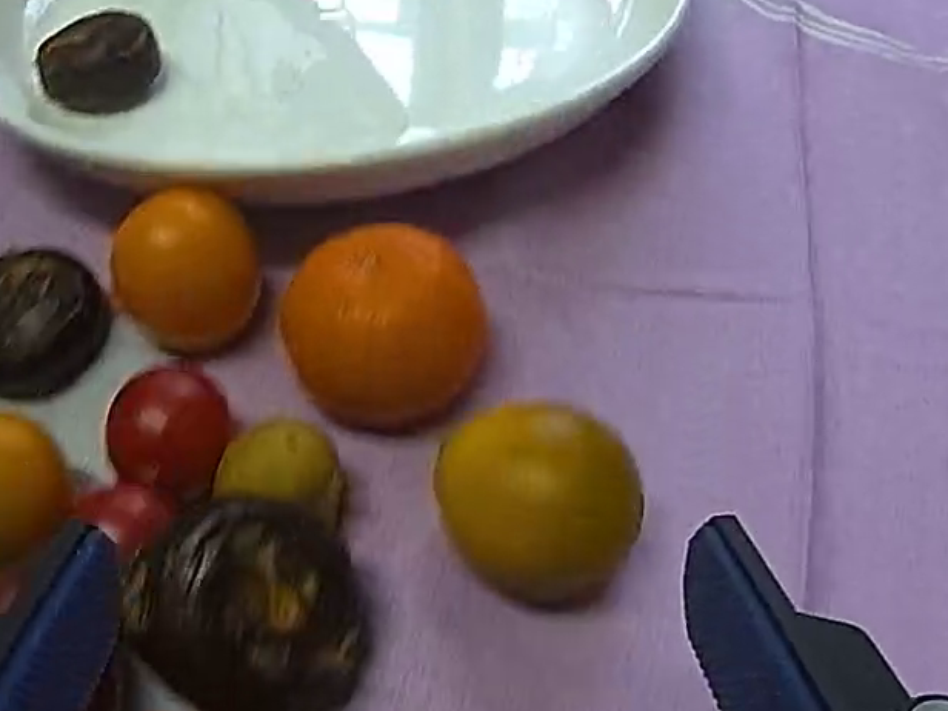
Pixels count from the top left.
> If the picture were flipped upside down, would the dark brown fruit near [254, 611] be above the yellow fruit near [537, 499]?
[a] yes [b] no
[a]
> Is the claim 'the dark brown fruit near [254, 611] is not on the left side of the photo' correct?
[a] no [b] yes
[a]
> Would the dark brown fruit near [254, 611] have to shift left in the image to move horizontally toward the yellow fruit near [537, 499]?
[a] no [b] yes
[a]
